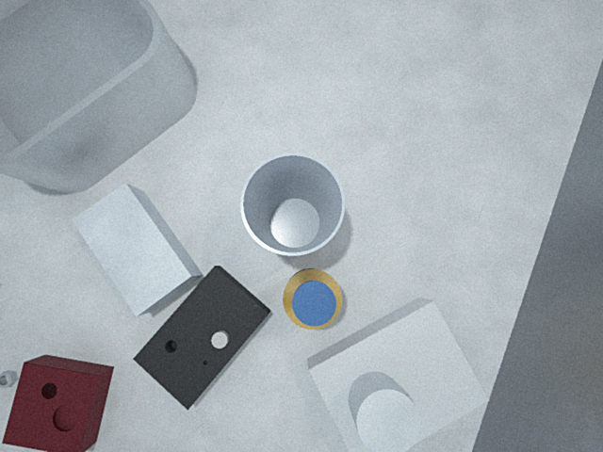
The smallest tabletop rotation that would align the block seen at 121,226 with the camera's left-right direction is 53°.
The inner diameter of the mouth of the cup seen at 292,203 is 6.7 cm.
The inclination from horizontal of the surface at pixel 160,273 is 0°.
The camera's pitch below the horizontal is 83°.
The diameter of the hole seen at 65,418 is 2.2 cm.
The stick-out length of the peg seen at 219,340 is 0.6 cm.
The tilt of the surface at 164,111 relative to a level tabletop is 90°.
